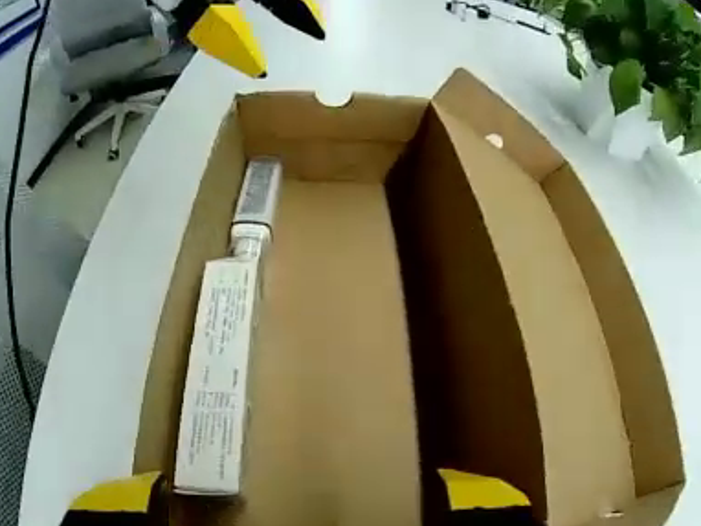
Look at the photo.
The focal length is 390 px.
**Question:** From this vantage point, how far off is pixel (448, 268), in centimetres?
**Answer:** around 23.4 cm

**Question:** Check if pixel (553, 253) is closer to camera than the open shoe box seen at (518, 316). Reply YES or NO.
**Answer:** NO

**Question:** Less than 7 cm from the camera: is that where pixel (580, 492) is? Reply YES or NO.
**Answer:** NO

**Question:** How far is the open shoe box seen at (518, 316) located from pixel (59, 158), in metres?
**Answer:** around 2.236 m

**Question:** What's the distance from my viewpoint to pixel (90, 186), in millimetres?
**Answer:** around 1456 mm

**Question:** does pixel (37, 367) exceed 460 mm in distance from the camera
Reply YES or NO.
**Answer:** NO

